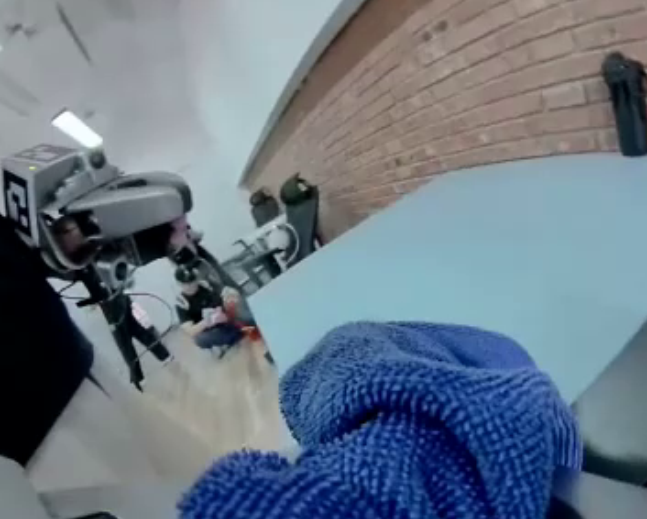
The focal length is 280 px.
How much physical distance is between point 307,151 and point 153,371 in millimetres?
3331

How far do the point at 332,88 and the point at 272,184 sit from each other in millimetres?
2044

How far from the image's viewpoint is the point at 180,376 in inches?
109.21

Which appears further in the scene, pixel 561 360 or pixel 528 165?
pixel 528 165

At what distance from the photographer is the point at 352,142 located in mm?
1412

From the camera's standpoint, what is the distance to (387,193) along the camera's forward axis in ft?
4.527

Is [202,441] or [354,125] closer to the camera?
[354,125]

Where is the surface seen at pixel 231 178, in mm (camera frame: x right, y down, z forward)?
(-1337, -1164, 4086)

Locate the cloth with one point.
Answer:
[405,450]

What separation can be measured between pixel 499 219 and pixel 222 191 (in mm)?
4166

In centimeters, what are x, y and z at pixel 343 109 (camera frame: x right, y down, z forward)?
(7.2, -74.3, 132.5)

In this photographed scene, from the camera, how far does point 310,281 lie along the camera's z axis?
0.590 metres

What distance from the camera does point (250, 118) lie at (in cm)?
209.0

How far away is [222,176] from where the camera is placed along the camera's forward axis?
4.011 m

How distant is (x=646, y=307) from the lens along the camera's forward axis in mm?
123

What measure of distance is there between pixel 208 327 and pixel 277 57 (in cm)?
231.1

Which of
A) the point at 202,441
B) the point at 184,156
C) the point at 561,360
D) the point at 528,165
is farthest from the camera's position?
the point at 184,156

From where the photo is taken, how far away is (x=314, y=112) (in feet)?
5.200
